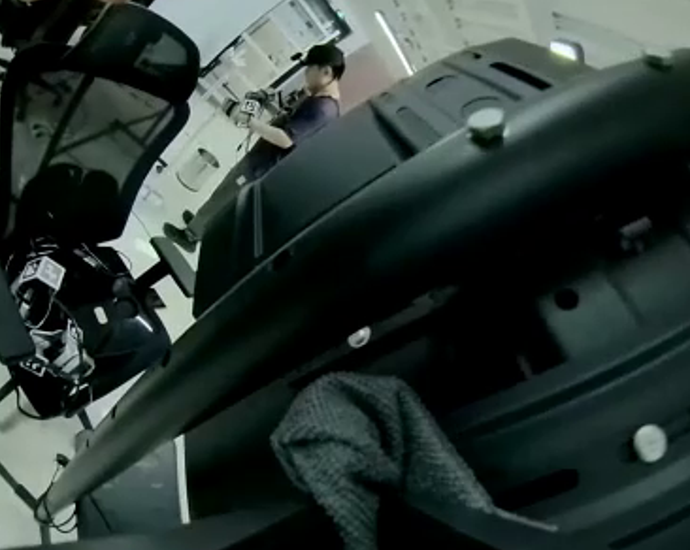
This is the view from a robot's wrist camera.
Looking through the camera, pixel (415, 242) is about 98 mm away.
Relative to the camera, the TV stand at (517, 185) sits at a depth of 87 mm.
The depth of pixel (389, 379) is 101 mm.
The actual distance between the TV stand at (517, 185) and the grey cloth at (361, 466) is close to 107 mm.
